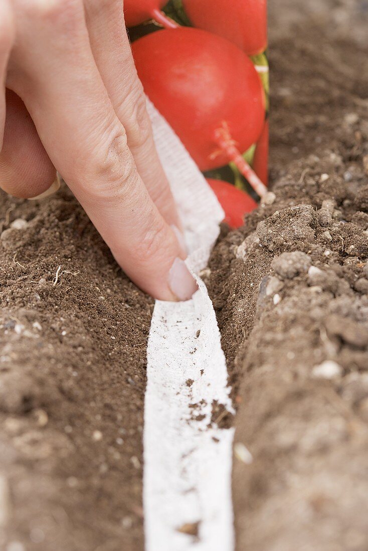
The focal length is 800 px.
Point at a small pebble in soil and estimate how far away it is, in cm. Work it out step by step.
Location: (291, 264)
Endpoints: (273, 268), (310, 259)
Apparent size = √((310 − 273)² + (268 − 259)²) = 38 px
Actual size ≈ 1.0 cm
Depth = focal length × actual size / apparent size = 800 × 1.0 / 38 = 21.1 cm
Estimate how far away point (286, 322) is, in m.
0.199
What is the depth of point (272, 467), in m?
0.178
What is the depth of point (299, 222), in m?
0.228
